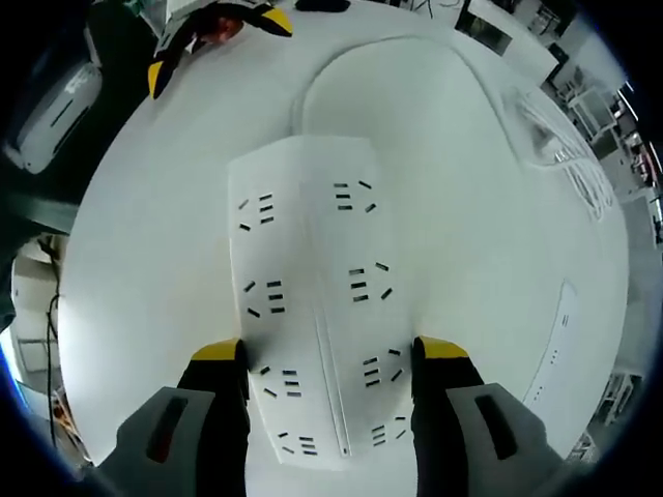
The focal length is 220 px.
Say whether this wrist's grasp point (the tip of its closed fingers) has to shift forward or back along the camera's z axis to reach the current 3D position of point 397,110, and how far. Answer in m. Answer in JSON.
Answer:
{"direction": "forward", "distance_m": 0.027}

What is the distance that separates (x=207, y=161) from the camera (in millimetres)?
146

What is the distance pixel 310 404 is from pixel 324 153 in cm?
14.0

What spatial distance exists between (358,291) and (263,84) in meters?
0.21

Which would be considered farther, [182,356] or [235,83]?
[235,83]

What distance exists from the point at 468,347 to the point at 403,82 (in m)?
0.24

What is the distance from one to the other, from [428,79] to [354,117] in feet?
0.39

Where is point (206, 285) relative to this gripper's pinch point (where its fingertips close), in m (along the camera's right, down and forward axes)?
(-0.094, -0.030, 0.001)

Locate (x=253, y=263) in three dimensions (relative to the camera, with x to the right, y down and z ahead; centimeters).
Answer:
(-4.0, 0.8, 10.8)

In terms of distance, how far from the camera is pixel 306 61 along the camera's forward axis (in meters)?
0.17

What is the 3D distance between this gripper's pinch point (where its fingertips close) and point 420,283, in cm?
5.6

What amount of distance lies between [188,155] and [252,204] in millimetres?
102

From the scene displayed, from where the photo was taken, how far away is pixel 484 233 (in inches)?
5.31

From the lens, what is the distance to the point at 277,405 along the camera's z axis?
8.9cm

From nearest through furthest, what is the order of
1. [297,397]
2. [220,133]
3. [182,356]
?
[297,397]
[182,356]
[220,133]

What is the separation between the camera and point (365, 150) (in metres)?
0.13

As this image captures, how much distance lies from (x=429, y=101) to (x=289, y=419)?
0.27 m

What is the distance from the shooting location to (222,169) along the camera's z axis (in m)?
0.14

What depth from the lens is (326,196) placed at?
118 mm

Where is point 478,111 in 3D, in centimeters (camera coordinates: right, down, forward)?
(15.8, -14.6, 16.0)

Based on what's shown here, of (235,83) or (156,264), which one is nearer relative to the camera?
(156,264)

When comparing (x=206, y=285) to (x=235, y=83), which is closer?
(x=206, y=285)

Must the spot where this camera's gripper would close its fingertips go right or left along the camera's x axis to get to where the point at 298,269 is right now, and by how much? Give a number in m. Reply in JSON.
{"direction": "left", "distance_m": 0.027}

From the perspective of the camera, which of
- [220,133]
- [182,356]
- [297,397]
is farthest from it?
[220,133]

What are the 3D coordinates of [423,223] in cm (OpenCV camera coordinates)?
(6.1, -1.7, 13.6)

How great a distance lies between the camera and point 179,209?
13.9 centimetres

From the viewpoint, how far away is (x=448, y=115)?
0.16m
